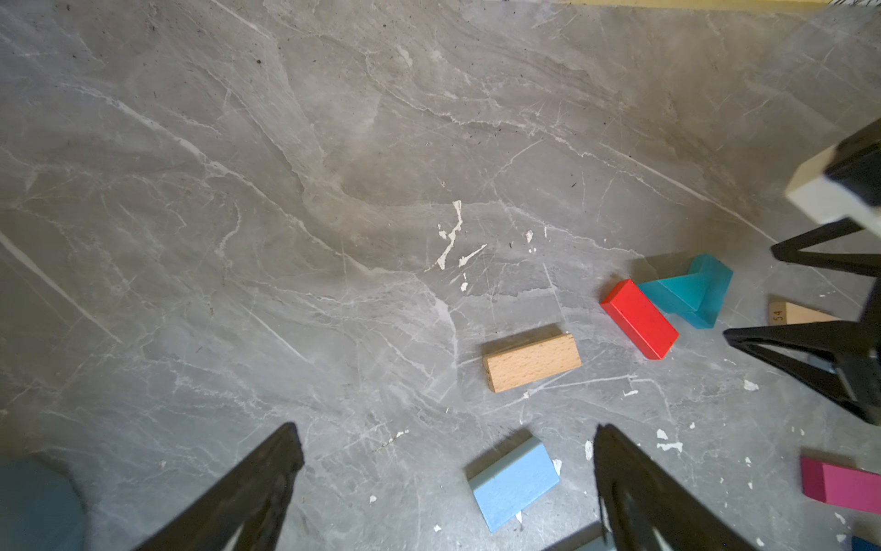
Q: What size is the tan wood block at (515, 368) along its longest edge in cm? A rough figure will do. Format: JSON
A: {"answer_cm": 8}
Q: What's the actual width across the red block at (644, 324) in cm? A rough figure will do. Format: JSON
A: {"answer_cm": 3}
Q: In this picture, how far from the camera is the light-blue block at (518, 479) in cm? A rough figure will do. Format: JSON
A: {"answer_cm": 22}
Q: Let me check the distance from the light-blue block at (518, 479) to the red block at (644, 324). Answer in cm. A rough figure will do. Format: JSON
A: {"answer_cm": 15}
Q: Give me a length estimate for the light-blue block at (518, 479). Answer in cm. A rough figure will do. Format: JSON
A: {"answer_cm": 6}
